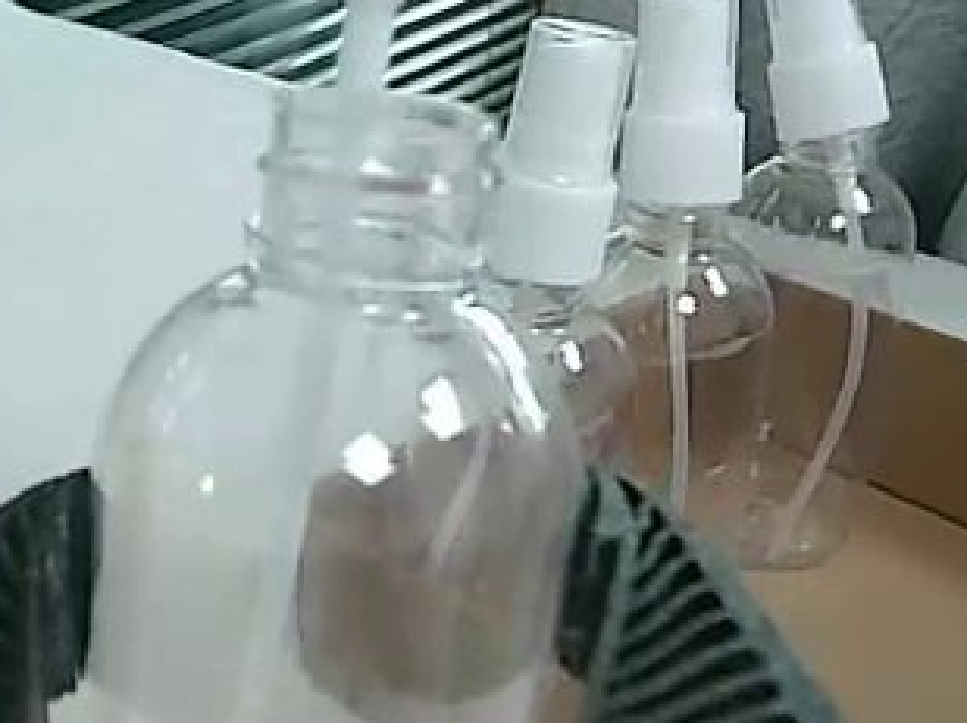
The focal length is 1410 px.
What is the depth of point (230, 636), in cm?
12.0
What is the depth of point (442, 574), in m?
0.119
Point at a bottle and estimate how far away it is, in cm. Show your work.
Location: (336, 464)
Edge pixels: (101, 561), (561, 575)
Size in the image = sqrt((561 - 101)^2 + (575 - 561)^2) = 460 px
Actual size: about 4.0 cm
Depth = focal length * actual size / size in the image = 1410 * 4.0 / 460 = 12.3 cm
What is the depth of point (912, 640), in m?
0.323
